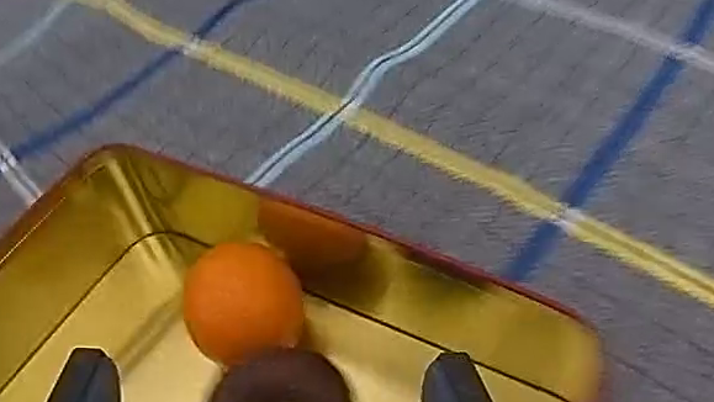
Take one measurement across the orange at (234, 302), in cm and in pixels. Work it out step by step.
Real span ≈ 3.6 cm
Endpoints: (182, 317), (300, 284)
Span in the image = √((300 − 182)² + (317 − 284)²) = 123 px
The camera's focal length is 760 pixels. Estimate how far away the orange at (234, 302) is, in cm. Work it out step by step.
Depth = focal length × real span ÷ span in the image = 760 × 3.6 ÷ 123 = 22.2 cm
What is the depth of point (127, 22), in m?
0.40
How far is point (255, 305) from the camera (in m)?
0.21
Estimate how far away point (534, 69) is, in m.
0.30
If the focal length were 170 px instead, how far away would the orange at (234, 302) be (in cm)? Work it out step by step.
Depth = focal length × real span ÷ span in the image = 170 × 3.6 ÷ 123 = 5.0 cm
